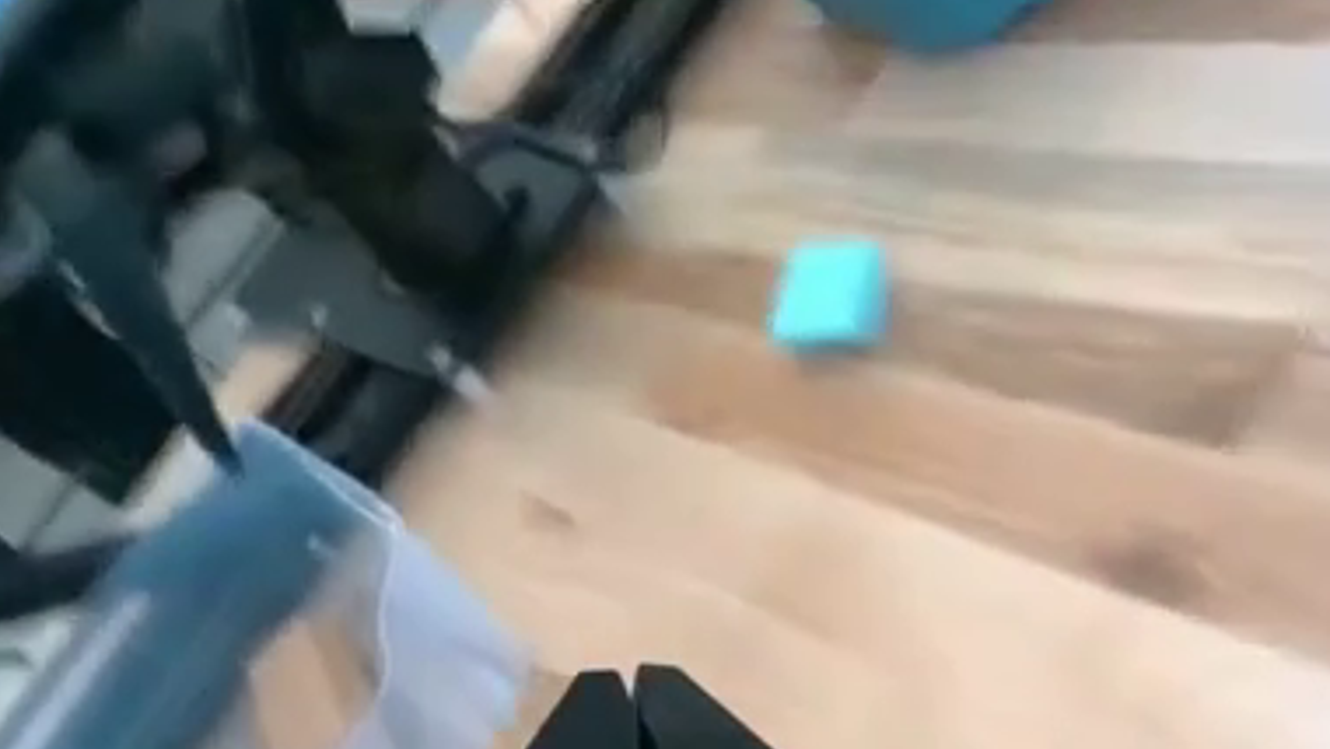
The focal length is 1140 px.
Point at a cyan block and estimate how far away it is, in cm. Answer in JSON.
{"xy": [831, 299], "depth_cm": 35.6}
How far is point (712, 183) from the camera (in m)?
0.450
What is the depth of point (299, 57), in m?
0.392
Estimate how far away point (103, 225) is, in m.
0.287
